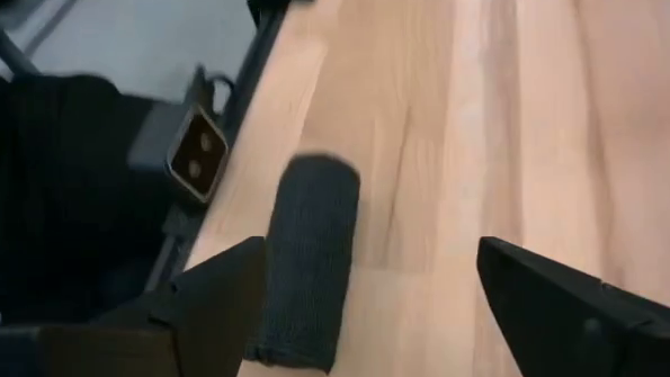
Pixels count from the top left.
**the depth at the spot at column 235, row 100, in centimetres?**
Its depth is about 26 cm.

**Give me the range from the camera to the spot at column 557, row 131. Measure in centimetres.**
Looks like 22 cm.

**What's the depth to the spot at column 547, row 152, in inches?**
Maybe 9 in.

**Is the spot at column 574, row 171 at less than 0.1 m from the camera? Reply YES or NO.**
NO

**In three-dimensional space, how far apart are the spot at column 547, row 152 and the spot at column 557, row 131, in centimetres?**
About 2 cm apart.

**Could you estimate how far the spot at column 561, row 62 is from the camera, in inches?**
Maybe 10 in.

